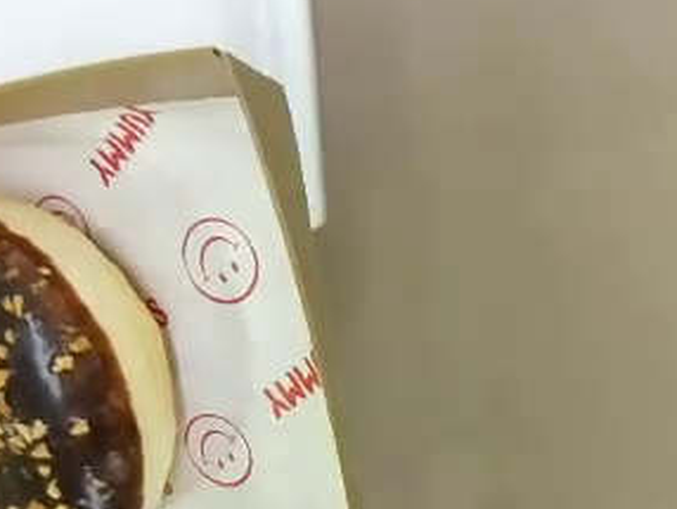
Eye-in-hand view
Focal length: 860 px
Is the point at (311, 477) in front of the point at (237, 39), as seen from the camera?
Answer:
yes
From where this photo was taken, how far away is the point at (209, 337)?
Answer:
The camera sees the point at (209, 337) at a depth of 16.3 cm.
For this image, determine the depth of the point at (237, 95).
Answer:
Seen from the camera, the point at (237, 95) lies at a depth of 13.8 cm.
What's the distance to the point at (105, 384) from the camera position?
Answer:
The point at (105, 384) appears at a camera distance of 15.0 cm.
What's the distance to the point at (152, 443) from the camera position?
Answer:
From the lens, the point at (152, 443) is about 15.9 cm away.
